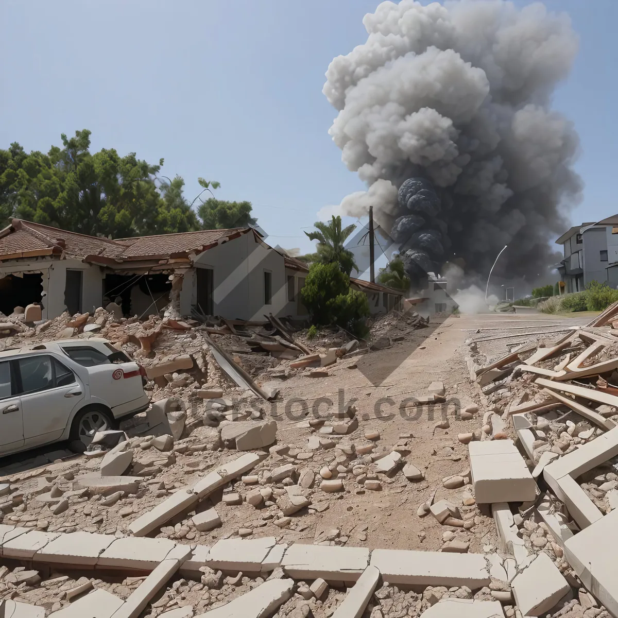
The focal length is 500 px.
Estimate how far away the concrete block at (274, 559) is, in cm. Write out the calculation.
Edge pixels: (284, 543), (265, 572)
True span ≈ 26.4 cm
Span in the image = √((284 - 265)² + (572 - 543)²) = 35 px
Distance from the camera = focal length · true span / span in the image = 500 · 26.4 / 35 = 377.1 cm
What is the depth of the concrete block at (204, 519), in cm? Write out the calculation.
Edge pixels: (194, 526), (218, 515)
True span ≈ 23.9 cm
Span in the image = √((218 - 194)² + (526 - 515)²) = 26 px
Distance from the camera = focal length · true span / span in the image = 500 · 23.9 / 26 = 459.6 cm
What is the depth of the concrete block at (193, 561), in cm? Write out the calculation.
Edge pixels: (200, 544), (188, 577)
True span ≈ 26.9 cm
Span in the image = √((200 - 188)² + (577 - 544)²) = 35 px
Distance from the camera = focal length · true span / span in the image = 500 · 26.9 / 35 = 384.3 cm
